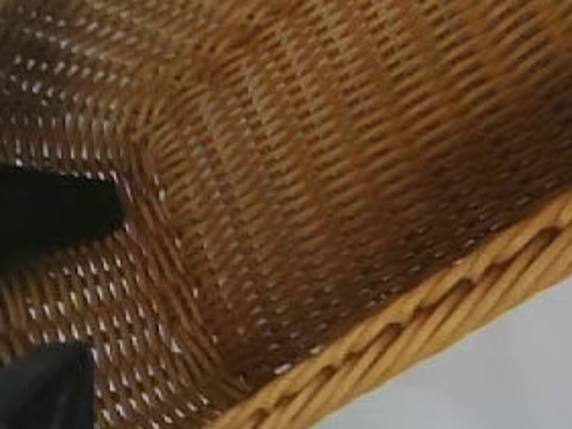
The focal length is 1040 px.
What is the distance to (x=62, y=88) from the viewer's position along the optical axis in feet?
1.380

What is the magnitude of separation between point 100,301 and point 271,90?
106mm

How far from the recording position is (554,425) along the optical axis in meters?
0.343

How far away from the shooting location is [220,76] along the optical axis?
0.440 meters

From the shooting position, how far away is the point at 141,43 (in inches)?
16.52

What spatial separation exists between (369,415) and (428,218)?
8.5cm

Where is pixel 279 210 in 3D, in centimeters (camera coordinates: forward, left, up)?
(41.9, 0.2, 0.2)

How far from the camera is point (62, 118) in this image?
427 millimetres

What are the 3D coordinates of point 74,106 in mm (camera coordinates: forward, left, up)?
(428, 83, 43)

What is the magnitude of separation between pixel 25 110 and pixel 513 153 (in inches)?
7.50

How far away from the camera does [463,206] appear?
14.06 inches

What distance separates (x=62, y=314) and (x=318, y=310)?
9.3 cm

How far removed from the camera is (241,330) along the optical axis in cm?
41.7

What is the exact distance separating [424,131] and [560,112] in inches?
2.22

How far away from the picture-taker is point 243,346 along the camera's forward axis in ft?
1.362

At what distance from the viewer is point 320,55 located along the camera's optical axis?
411 millimetres

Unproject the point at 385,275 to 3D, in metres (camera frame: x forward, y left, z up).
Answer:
(0.377, -0.036, -0.022)
